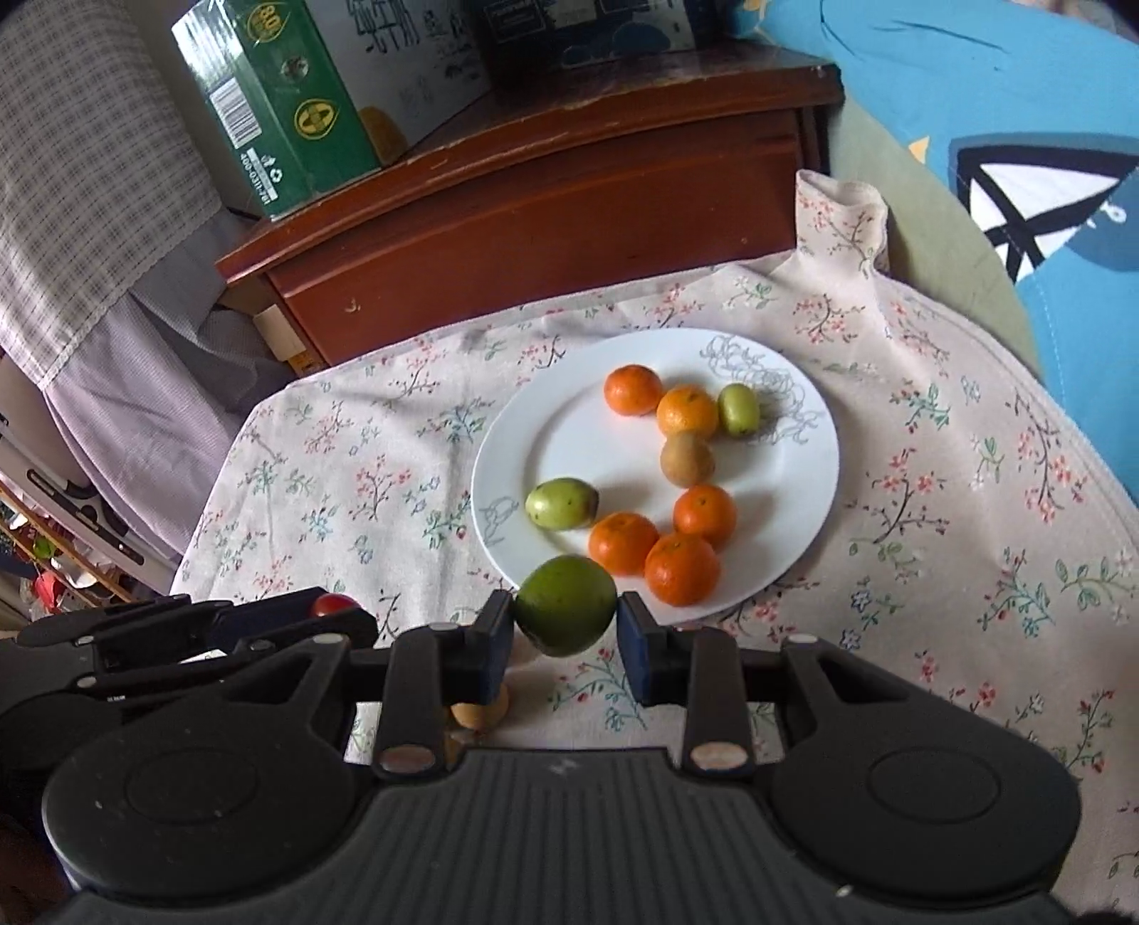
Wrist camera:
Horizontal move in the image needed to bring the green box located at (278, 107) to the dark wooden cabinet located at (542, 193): right.
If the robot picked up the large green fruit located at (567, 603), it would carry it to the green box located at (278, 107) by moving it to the left in the frame.
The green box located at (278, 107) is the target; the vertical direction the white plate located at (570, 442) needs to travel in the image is up.
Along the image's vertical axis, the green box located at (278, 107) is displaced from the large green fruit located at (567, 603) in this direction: up.
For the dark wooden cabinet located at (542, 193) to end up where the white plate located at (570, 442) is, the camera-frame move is 0.019m to the right, 0.177m down and 0.013m back.
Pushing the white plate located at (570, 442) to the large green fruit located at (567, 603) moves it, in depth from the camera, closer
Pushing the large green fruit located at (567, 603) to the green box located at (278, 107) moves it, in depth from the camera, farther
